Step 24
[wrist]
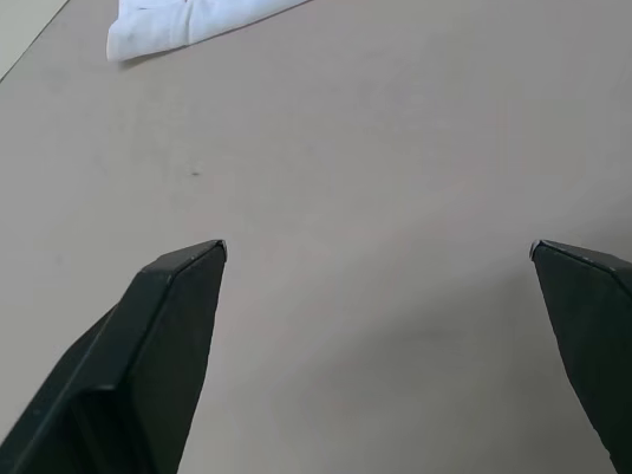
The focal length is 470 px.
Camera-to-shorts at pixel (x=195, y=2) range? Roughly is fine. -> I'd say 22 cm.
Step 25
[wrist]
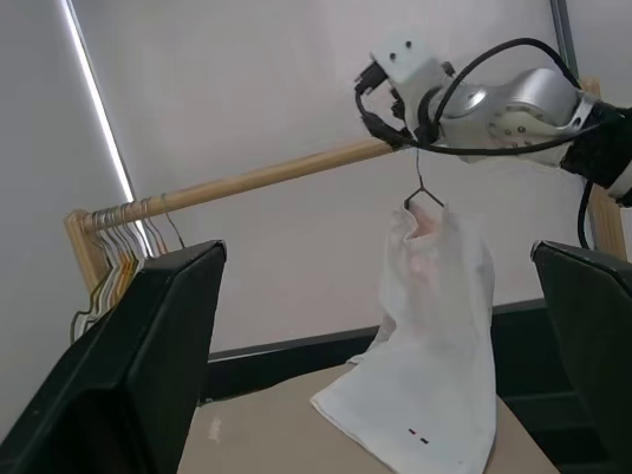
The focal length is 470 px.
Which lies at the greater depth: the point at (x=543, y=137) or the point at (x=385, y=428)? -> Farther: the point at (x=385, y=428)
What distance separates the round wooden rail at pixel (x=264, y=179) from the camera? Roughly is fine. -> Around 73 cm.
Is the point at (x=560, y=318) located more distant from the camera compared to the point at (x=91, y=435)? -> Yes
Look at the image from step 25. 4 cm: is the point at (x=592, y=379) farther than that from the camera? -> Yes
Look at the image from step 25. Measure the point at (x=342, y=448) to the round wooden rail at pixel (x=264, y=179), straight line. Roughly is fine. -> Just about 40 cm.
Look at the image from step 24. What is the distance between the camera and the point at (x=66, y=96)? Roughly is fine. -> About 24 cm.
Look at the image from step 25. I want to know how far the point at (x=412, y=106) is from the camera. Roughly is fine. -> I'd say 41 cm.
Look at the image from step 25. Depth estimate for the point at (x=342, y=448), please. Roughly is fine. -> Around 53 cm.
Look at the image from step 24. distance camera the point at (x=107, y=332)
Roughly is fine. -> Close to 6 cm.
